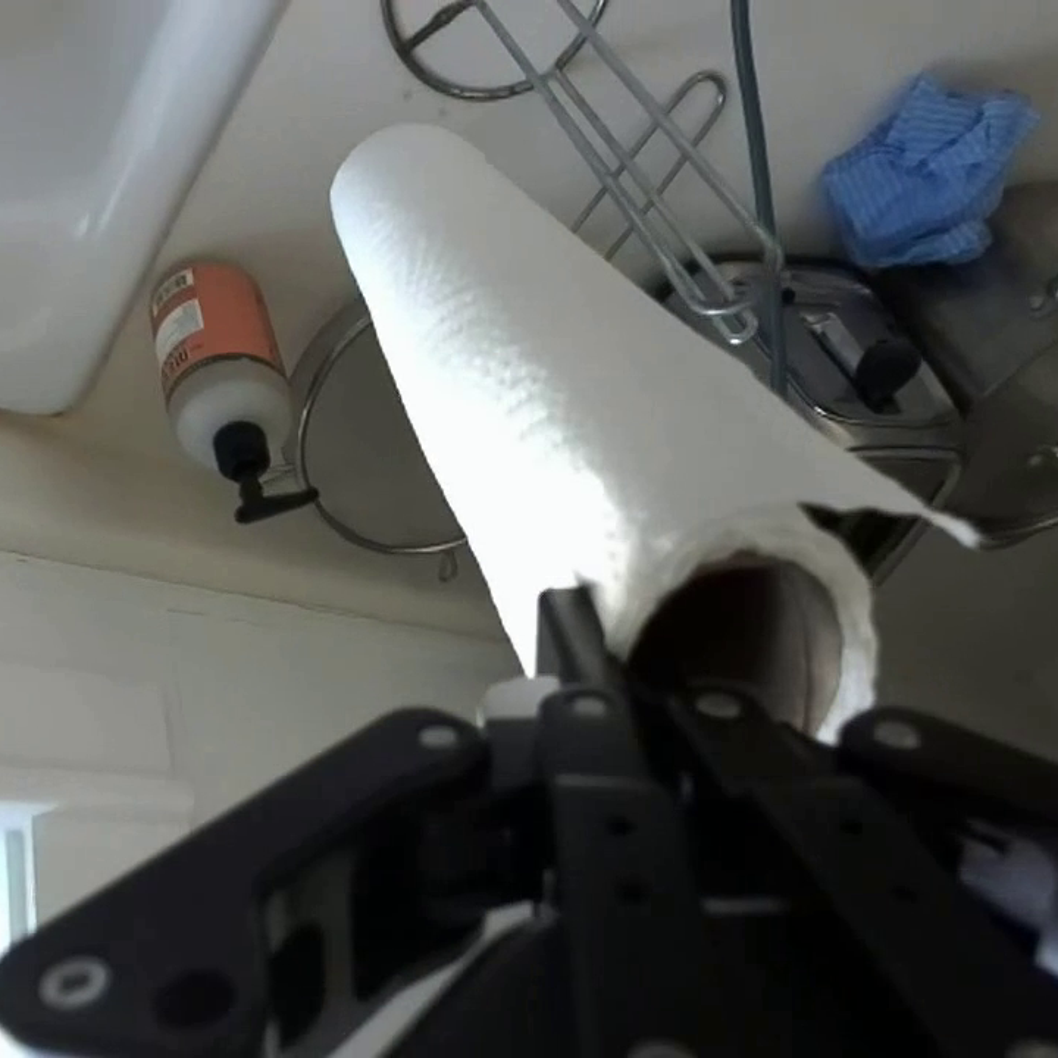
[request] Which sits in front relative to the camera, the blue cloth at (911, 185) or the orange label?
[reply] orange label
[request] depth from camera for the round strainer at (356, 457)
Answer in centimetres. Digits only.
[reply] 70.5
[request] will need to grip the blue cloth at (911, 185), how wide is it
Answer in centimetres. Digits only.
[reply] 9.4
